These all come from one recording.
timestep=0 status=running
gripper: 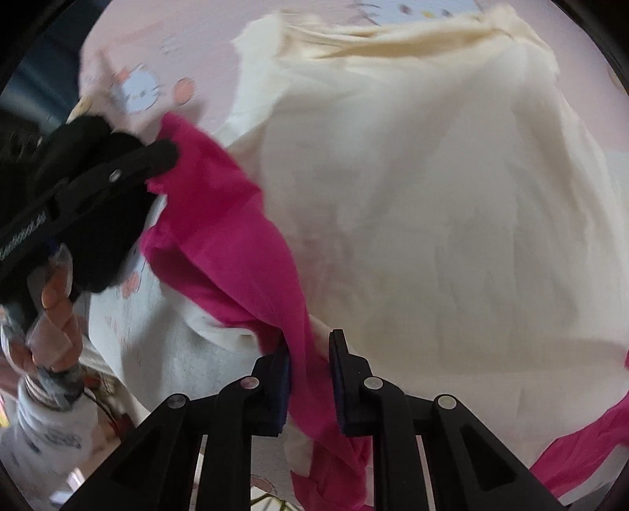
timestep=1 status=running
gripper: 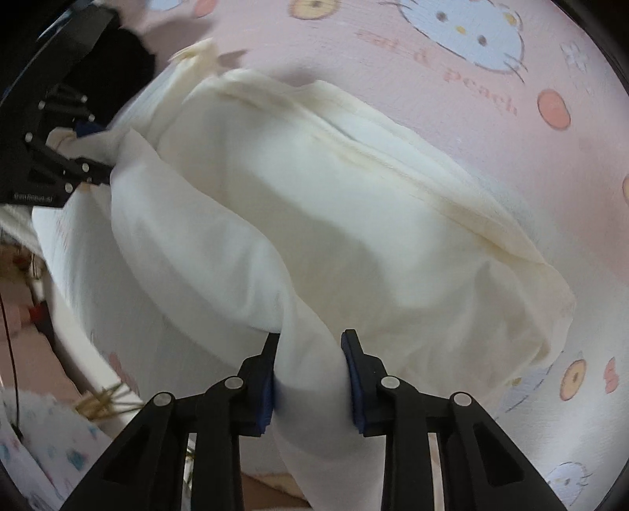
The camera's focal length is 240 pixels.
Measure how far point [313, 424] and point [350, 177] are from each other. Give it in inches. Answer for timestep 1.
Around 5.9 inches, point to point.
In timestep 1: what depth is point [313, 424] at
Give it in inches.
Roughly 2.9 inches.
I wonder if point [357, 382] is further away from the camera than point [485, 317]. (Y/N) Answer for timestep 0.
N
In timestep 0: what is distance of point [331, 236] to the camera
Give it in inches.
6.7 inches.
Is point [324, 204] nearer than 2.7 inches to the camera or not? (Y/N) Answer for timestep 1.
N
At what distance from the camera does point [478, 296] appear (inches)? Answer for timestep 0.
5.0 inches.
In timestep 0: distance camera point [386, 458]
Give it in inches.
About 1.7 inches from the camera.
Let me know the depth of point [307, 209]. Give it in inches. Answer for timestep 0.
Close to 7.1 inches.
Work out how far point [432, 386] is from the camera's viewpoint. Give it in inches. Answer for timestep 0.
4.9 inches.
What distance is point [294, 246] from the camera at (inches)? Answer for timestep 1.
Maybe 6.2 inches.
